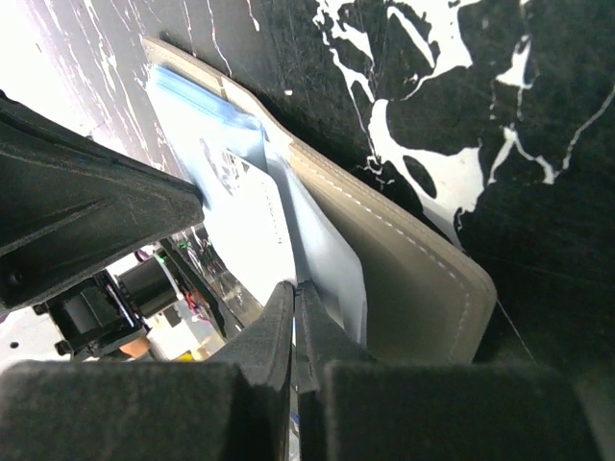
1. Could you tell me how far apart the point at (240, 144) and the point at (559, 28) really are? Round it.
0.09m
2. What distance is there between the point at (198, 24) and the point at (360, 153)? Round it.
0.07m
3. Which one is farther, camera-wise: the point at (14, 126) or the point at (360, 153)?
the point at (14, 126)
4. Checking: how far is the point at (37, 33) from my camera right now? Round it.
0.45m
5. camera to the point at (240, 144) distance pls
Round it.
0.13m
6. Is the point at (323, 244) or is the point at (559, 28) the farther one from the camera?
the point at (323, 244)
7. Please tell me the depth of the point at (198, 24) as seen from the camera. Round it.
0.13m
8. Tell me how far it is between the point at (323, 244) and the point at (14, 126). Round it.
0.11m
